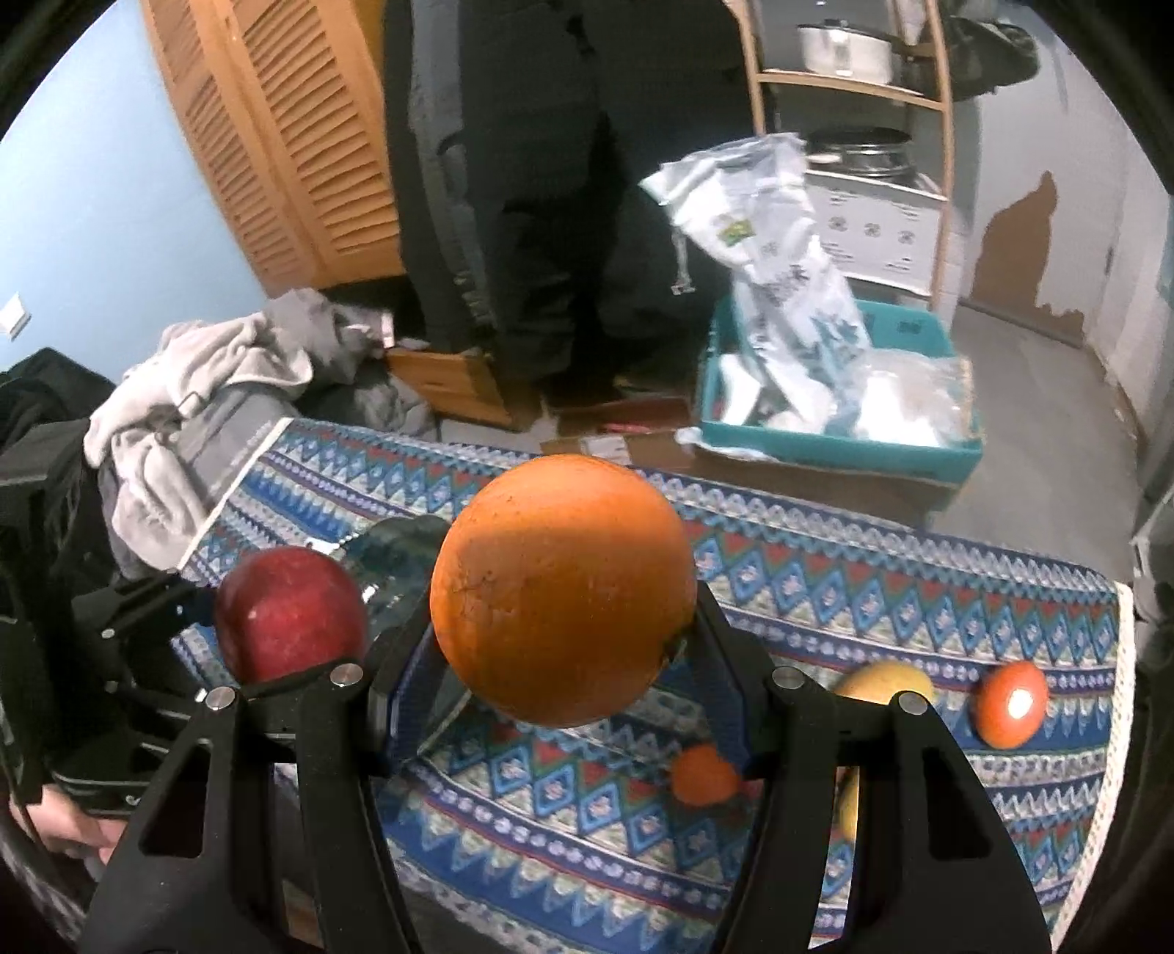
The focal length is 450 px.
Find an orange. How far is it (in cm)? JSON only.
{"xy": [564, 584], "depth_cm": 7.8}
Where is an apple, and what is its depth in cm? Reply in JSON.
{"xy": [291, 610], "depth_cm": 13.5}
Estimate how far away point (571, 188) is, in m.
0.445
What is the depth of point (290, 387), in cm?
66.0
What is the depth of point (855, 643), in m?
0.279
